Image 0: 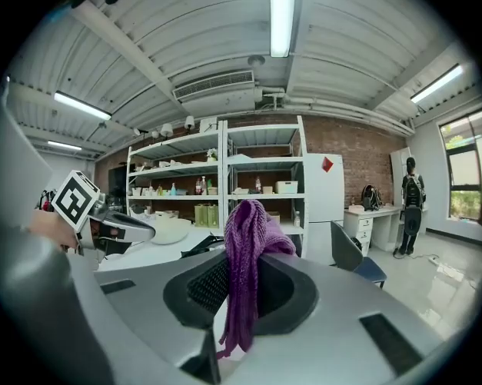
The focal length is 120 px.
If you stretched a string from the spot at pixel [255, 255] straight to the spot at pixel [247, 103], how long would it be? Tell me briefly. 7.5 feet
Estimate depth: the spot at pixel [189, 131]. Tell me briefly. Around 5.2 feet.
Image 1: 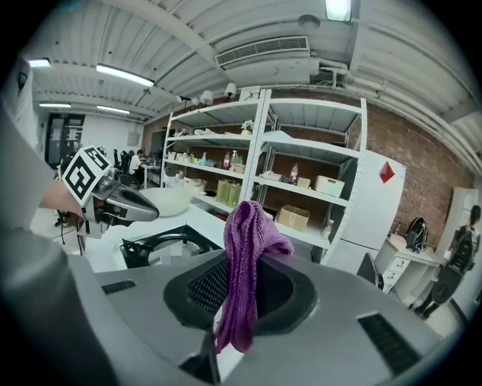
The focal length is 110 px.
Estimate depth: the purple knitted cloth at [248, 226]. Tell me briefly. Its depth is about 0.3 feet.
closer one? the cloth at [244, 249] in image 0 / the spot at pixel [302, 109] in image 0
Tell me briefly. The cloth at [244, 249] in image 0 is nearer.
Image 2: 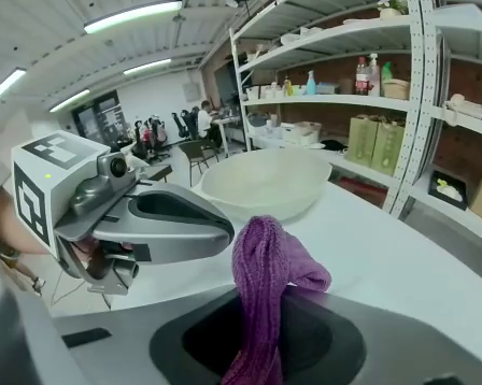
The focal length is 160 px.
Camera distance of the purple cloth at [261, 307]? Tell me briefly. Around 0.3 feet.
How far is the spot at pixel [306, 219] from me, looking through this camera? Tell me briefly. About 1.1 feet from the camera.
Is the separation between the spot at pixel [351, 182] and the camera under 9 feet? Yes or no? Yes.
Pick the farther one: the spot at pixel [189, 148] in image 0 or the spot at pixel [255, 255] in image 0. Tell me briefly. I think the spot at pixel [189, 148] in image 0.
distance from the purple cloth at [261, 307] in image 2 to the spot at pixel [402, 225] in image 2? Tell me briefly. Looks like 1.2 feet.
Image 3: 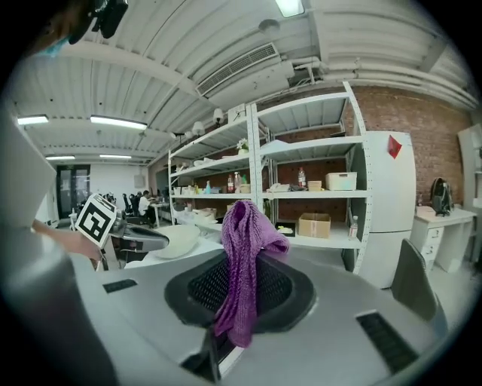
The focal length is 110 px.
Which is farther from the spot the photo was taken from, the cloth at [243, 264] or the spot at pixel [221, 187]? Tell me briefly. The spot at pixel [221, 187] is further.
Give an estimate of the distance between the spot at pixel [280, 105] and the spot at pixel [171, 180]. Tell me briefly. My estimate is 7.9 feet.
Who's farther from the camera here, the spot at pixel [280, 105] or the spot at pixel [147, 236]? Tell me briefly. It's the spot at pixel [280, 105].
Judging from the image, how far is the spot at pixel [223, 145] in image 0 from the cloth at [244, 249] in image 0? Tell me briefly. Roughly 4.8 feet in a straight line.
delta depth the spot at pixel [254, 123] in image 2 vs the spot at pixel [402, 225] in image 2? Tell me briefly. It's 5.4 feet farther away.
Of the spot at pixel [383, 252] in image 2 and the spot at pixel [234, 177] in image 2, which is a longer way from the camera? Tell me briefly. That would be the spot at pixel [234, 177] in image 2.
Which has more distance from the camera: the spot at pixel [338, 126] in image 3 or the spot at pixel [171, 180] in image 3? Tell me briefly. I think the spot at pixel [171, 180] in image 3.
